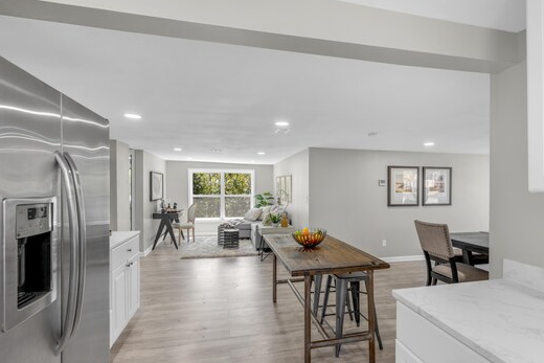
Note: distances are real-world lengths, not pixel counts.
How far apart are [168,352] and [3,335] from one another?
1926 mm

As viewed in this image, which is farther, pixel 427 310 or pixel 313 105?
pixel 313 105

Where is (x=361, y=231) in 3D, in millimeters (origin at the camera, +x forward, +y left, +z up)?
(5530, -1735, -968)

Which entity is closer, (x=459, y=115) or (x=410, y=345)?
(x=410, y=345)

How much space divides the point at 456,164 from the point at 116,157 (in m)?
6.30

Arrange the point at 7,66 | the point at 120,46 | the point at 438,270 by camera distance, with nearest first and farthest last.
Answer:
the point at 7,66, the point at 120,46, the point at 438,270

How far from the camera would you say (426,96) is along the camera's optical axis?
2.49 metres

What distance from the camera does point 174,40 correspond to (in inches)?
66.9

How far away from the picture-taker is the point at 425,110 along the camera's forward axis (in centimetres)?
288

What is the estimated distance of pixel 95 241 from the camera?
1.48 meters

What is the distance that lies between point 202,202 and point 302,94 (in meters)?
7.17

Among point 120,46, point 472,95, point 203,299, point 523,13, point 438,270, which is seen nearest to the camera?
point 523,13

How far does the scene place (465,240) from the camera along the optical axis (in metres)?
3.19

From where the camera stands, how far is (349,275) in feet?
8.01

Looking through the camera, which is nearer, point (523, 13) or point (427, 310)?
point (427, 310)

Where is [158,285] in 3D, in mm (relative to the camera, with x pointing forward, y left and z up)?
(4308, 1596, -1482)

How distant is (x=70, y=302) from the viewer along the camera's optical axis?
3.66 feet

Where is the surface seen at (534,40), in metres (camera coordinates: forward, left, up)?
(1.07, -1.00, 0.54)

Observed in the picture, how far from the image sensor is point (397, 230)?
5599mm

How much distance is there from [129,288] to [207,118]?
1.91m

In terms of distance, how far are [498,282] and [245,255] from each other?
4.95m

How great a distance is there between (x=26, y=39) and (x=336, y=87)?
1.93 metres

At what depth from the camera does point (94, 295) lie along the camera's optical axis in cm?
146
